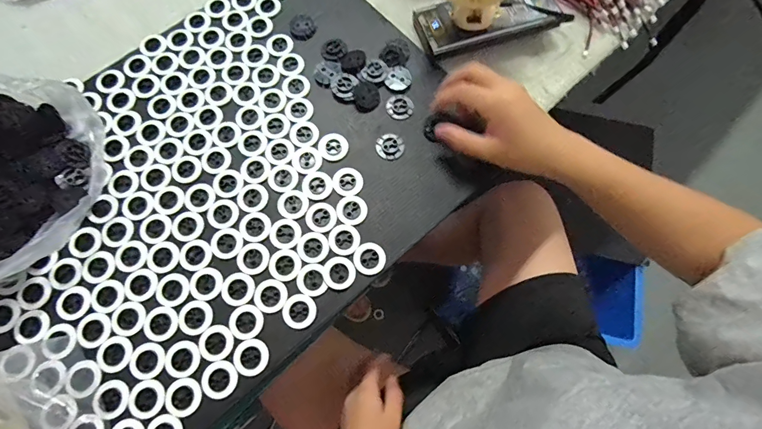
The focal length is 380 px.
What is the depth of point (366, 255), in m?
0.34
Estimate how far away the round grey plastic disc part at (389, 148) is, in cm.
37.4
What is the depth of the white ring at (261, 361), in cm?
31.4
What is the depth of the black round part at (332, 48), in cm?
41.0
